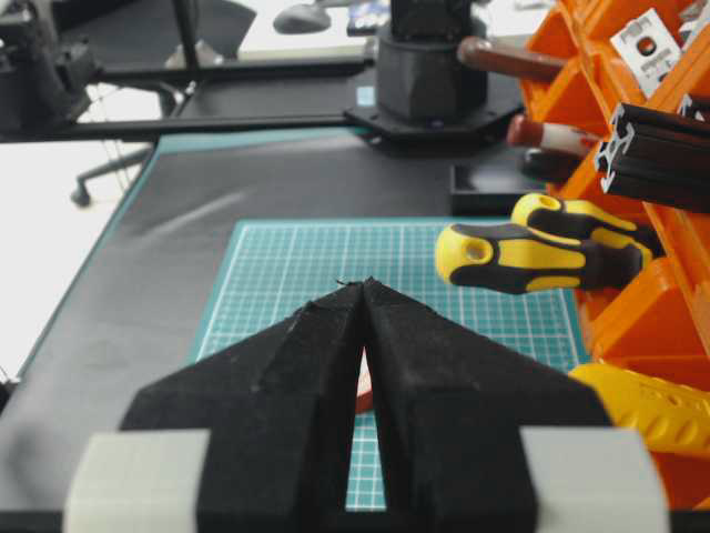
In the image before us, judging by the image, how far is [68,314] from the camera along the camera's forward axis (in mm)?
543

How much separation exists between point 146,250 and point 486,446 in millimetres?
562

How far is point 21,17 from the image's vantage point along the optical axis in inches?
28.58

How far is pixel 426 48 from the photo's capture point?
0.659 meters

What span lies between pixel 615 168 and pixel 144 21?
1.621m

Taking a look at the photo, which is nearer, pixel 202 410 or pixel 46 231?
pixel 202 410

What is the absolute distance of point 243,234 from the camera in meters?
0.603

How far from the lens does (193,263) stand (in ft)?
1.904

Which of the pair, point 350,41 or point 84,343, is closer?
point 84,343

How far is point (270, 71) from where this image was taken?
849 millimetres

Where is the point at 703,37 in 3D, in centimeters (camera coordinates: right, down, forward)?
(10.6, -7.2, 21.6)

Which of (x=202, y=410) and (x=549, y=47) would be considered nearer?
(x=202, y=410)

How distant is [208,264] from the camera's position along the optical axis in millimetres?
578

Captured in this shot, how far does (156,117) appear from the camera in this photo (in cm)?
81.0

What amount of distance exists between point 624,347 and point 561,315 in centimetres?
23.0

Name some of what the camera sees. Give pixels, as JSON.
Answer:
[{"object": "tape", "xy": [363, 389]}]

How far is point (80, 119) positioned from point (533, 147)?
61.2cm

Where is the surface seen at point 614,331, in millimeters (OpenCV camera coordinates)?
(102, 21, 280)
